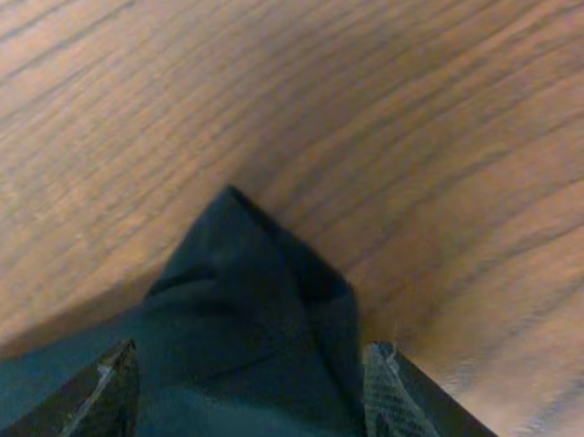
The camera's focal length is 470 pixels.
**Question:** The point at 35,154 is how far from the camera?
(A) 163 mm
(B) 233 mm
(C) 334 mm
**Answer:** A

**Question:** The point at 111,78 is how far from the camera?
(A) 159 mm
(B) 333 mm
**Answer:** A

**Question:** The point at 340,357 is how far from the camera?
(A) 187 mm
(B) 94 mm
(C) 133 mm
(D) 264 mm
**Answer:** C

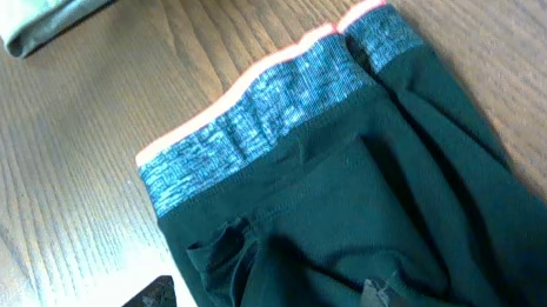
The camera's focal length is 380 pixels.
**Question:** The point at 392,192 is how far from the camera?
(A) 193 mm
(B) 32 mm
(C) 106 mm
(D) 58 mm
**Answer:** A

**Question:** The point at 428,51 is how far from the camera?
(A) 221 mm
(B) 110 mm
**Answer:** A

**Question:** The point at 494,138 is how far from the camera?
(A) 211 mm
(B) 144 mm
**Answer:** A

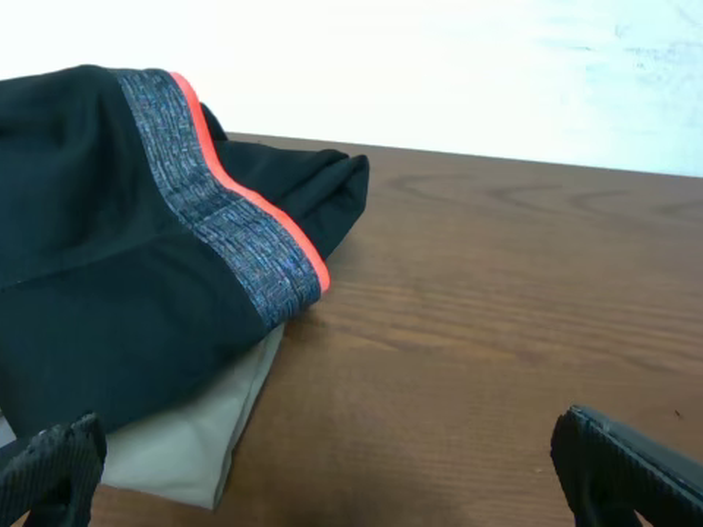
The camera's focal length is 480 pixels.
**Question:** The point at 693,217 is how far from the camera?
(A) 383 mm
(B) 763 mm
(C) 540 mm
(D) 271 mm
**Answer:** C

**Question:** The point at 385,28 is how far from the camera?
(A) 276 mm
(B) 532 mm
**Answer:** B

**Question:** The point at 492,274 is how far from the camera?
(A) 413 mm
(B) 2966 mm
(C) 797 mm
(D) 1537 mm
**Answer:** A

